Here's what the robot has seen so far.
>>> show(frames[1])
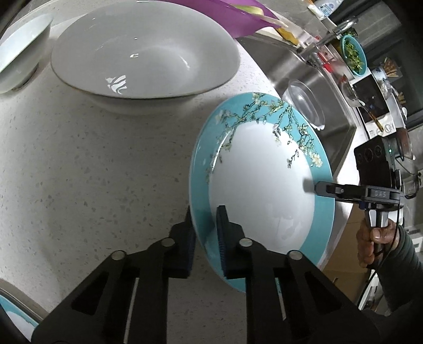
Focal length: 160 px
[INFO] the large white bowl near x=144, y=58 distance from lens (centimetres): 16.5
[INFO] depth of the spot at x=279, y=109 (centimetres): 18.5
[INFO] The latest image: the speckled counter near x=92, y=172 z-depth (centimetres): 12.1
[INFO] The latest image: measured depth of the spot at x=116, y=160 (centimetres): 13.3
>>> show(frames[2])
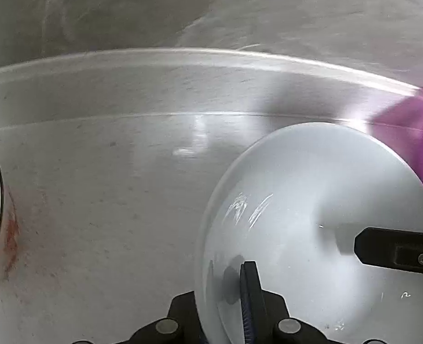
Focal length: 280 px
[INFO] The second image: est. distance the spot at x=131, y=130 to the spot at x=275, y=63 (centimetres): 14.2
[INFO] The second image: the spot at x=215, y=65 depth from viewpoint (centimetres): 23.1
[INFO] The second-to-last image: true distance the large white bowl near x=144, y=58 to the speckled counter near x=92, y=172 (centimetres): 15.9
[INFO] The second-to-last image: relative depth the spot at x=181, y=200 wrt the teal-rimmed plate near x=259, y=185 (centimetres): -2.7
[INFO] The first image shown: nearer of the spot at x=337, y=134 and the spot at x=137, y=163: spot at x=137, y=163
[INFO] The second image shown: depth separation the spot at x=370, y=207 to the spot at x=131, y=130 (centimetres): 8.3
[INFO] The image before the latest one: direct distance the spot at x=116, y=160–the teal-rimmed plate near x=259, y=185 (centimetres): 15.0
